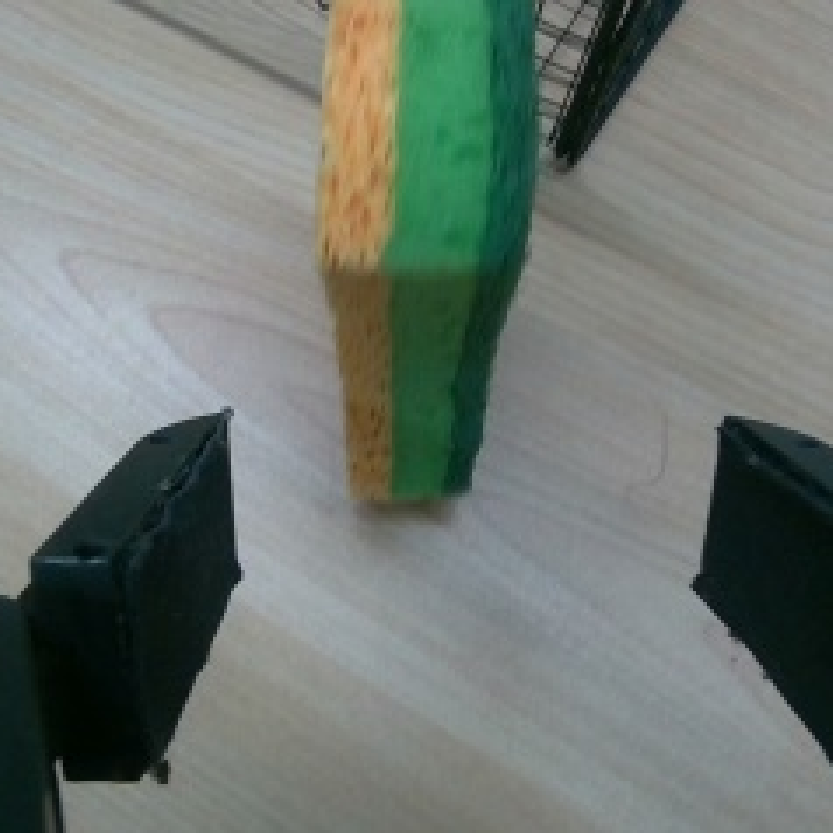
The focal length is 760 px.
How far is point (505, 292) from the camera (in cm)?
9.5
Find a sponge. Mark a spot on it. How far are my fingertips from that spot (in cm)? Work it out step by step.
Where the fingertips would meet: pixel (464, 474), depth ≈ 11.2 cm
Sponge: pixel (428, 64), depth ≈ 9.0 cm
Forward = object depth - fingertip depth = 9.0 - 11.2 = -2.2 cm
Right of the fingertips ≈ -0.6 cm
Down from the fingertips ≈ -5.0 cm
Distance = √(forward² + right² + down²) = √((-2.2)² + (-0.6)² + (-5.0)²) = 5.5 cm
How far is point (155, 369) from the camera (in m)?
0.182
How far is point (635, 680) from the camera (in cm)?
16.4
